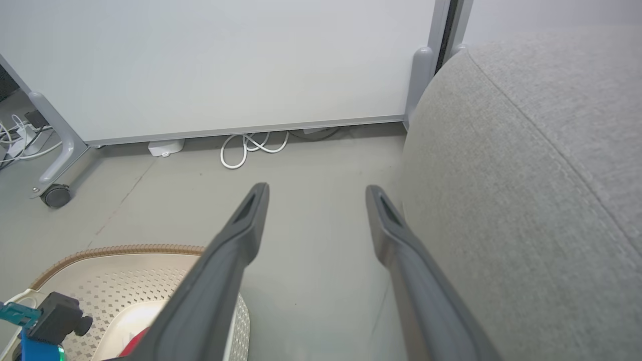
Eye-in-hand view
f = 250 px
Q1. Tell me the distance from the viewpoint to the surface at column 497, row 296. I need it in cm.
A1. About 14.4 centimeters.

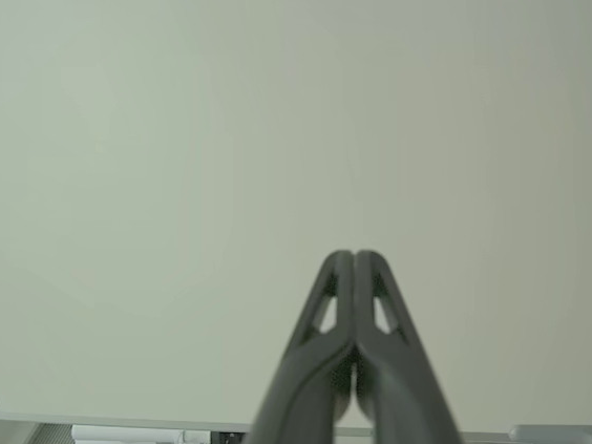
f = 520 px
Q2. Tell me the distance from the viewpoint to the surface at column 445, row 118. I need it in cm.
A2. About 67.2 centimeters.

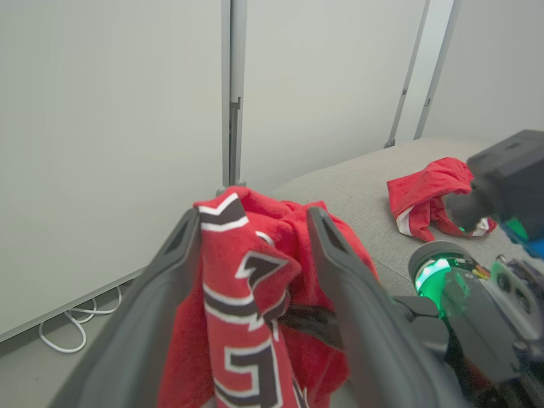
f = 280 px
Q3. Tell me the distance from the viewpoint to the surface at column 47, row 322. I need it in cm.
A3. About 66.5 centimeters.

